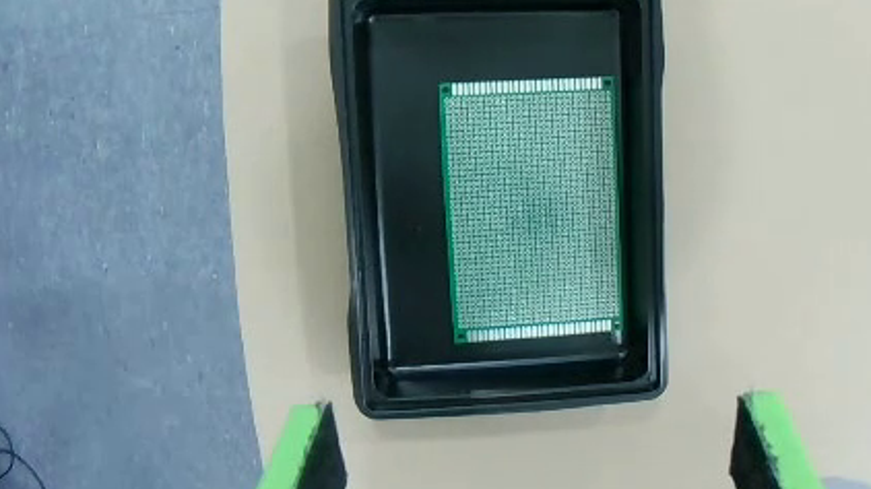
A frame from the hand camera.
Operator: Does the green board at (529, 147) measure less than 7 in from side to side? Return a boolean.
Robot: true
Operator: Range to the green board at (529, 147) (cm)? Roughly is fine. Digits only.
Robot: 34
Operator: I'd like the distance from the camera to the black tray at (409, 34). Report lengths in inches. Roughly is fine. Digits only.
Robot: 13
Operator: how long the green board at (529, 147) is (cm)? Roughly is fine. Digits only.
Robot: 12
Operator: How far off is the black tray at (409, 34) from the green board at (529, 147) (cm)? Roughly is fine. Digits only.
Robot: 7
